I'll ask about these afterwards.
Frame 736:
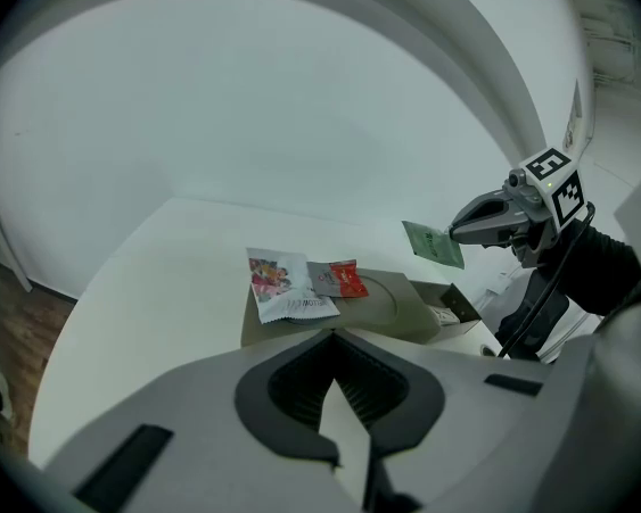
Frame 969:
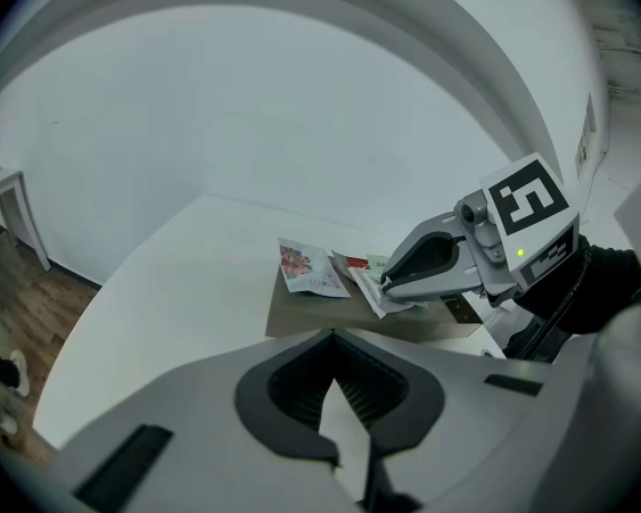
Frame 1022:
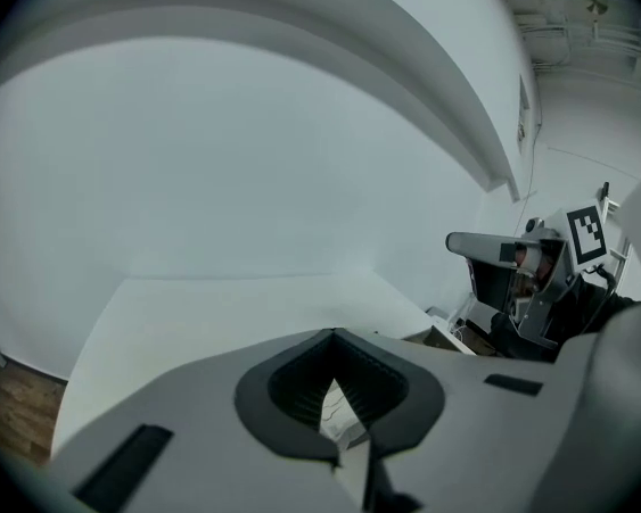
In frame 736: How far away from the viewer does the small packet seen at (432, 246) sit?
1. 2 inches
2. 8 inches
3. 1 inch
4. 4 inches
2.
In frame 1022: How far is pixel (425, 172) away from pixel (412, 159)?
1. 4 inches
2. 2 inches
1.
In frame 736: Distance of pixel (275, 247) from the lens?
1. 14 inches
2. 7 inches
1.
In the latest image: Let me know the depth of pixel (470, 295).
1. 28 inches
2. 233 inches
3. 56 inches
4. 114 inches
3.
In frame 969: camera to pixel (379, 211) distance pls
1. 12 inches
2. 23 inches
2.
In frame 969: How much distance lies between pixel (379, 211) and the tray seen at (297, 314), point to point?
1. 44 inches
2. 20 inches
2.
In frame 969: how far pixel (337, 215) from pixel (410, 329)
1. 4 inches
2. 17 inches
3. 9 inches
2.
